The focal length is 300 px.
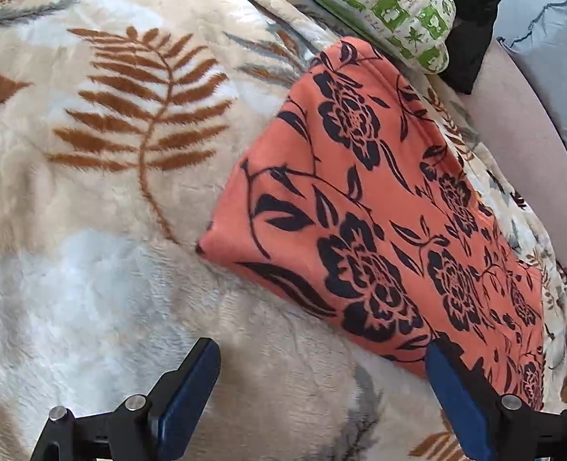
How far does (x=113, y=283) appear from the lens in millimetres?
103

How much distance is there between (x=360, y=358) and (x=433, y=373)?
0.235 feet

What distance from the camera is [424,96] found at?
0.431 m

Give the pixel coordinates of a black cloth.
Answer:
[472, 15]

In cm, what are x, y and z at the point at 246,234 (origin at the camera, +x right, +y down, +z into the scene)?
(-1.5, 0.1, 11.7)

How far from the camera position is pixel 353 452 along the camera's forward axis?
0.128 metres

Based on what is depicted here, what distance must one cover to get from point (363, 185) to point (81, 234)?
161 mm

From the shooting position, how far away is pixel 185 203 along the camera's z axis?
0.139 m

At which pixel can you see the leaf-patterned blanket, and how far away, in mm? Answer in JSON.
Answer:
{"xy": [79, 267], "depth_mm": 99}

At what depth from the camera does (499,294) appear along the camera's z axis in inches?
10.29

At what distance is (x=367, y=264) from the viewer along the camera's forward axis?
14.3 centimetres

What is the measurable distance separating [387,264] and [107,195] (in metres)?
0.149

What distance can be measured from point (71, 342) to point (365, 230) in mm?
153

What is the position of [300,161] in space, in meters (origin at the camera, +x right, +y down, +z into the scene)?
(0.008, -0.036, 0.151)

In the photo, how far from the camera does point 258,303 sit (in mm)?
138

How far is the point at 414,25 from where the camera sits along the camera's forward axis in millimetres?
299

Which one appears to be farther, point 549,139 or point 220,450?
point 549,139

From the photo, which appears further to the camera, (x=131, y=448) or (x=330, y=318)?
(x=330, y=318)
